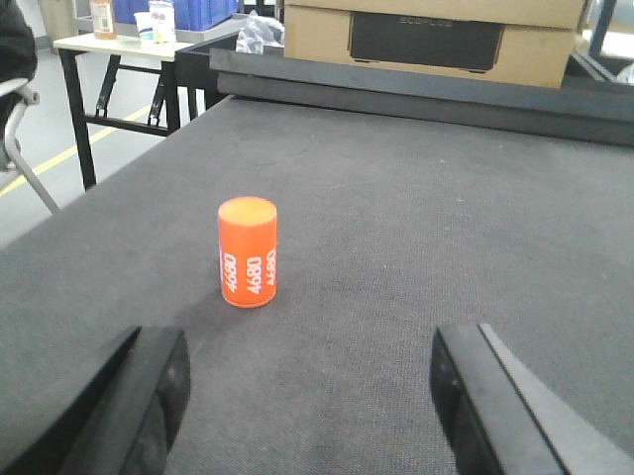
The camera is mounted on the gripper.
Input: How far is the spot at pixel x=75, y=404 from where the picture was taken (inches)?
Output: 3.2 in
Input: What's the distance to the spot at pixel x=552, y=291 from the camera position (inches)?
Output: 17.8 in
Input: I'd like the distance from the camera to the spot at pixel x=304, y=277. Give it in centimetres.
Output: 44.8 cm
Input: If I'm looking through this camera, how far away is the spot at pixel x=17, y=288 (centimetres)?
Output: 42.3 cm
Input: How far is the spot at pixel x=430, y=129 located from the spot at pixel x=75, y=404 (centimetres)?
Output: 79.9 cm
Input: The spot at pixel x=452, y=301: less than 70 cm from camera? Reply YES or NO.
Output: YES
